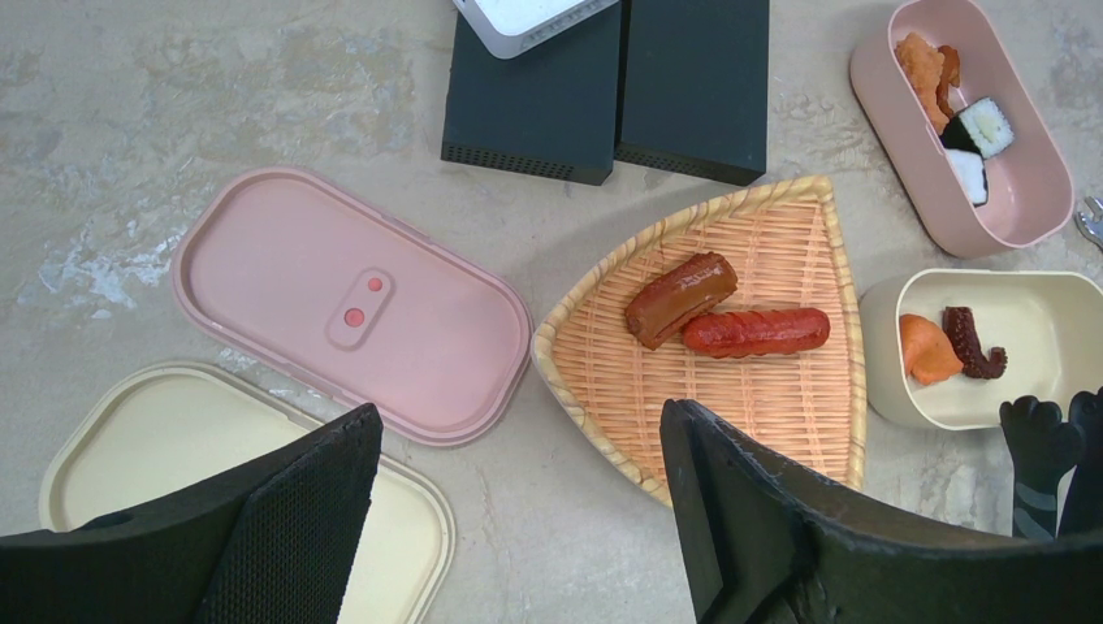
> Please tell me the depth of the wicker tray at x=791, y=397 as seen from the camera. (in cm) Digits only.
35.3
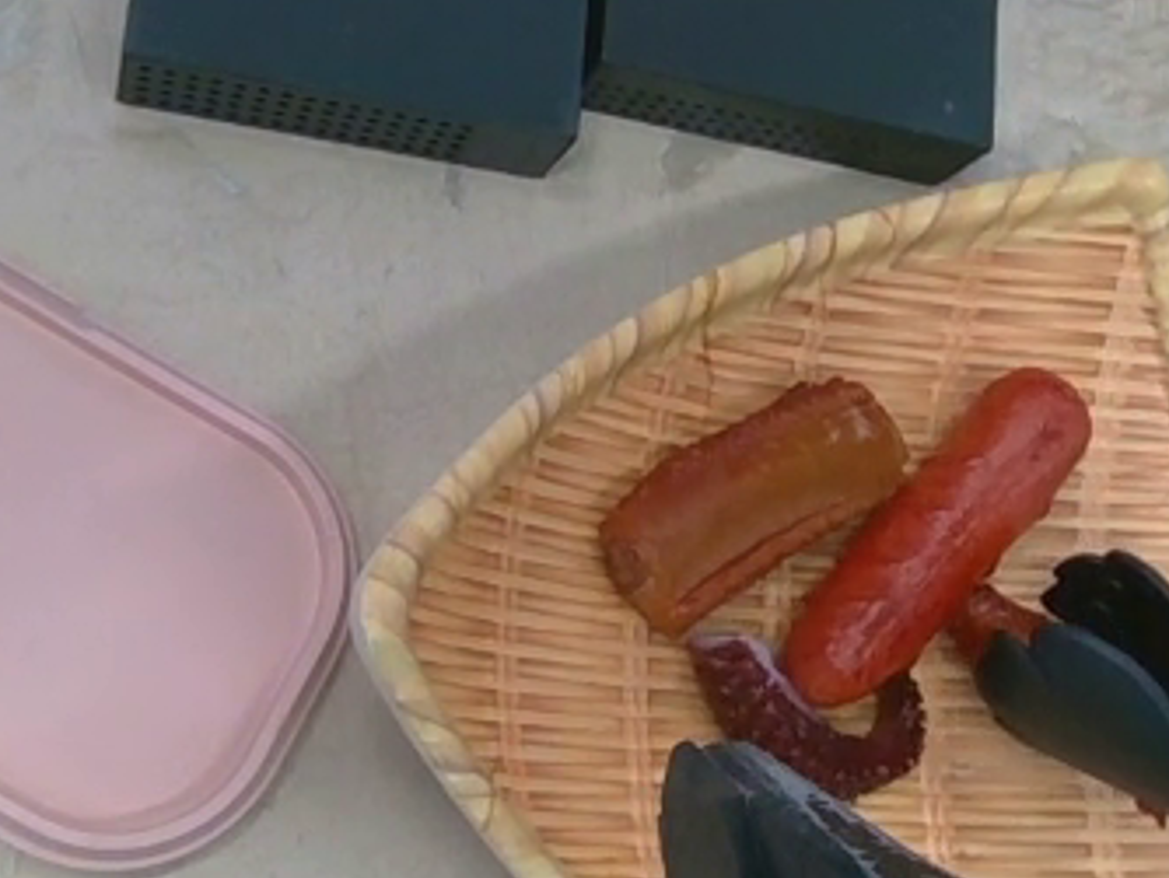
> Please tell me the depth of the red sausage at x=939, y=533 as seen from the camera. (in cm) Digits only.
32.6
